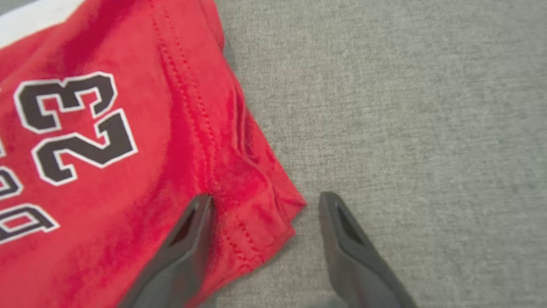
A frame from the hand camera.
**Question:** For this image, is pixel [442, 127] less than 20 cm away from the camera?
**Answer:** Yes.

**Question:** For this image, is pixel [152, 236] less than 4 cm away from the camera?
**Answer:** No.

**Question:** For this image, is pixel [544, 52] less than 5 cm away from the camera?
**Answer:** No.

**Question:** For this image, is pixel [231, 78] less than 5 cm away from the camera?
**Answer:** No.

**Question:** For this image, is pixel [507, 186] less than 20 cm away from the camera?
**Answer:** Yes.

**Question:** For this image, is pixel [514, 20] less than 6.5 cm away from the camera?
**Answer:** No.

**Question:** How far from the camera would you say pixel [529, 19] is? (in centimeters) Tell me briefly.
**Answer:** Around 13.0 cm.

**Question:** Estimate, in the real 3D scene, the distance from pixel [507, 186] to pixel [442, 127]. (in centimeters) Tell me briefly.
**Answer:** Around 2.6 cm.

